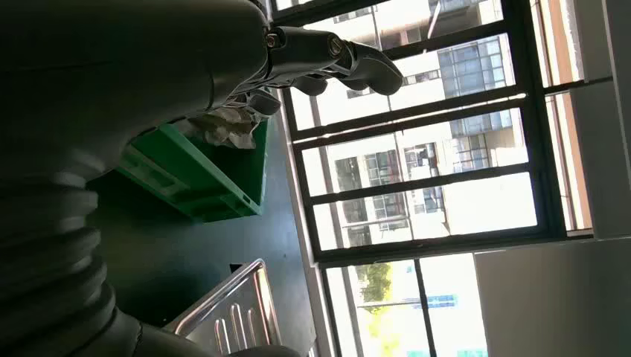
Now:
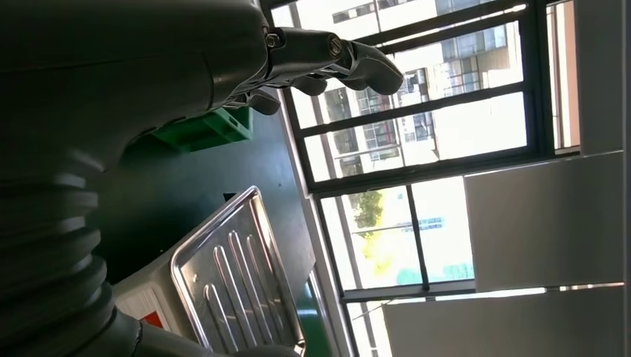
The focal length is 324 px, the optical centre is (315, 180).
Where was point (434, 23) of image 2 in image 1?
[442, 105]
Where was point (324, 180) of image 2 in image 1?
[330, 249]
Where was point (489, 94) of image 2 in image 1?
[496, 173]
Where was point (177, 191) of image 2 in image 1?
[186, 260]
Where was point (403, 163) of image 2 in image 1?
[412, 235]
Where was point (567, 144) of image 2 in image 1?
[579, 226]
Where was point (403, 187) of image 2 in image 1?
[411, 261]
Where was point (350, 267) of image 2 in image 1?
[353, 345]
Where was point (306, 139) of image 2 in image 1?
[314, 207]
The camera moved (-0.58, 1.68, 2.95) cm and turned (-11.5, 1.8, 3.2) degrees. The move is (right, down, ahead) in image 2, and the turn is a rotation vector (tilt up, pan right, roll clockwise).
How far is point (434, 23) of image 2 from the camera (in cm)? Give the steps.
In image 1: (442, 105)
Lens distortion: small
With the camera's turn undone = (442, 105) rotated by (11.5, -1.8, -3.2) degrees = (433, 26)
Shift in y = 26 − 23 = 3 px, too small to triangulate
Estimated depth ≈ 205.4 cm
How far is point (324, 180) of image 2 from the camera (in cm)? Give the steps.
In image 1: (330, 249)
Lens distortion: small
With the camera's turn undone = (330, 249) rotated by (11.5, -1.8, -3.2) degrees = (322, 182)
Shift in x = 322 − 324 = -2 px, too small to triangulate
Estimated depth ≈ 252.1 cm
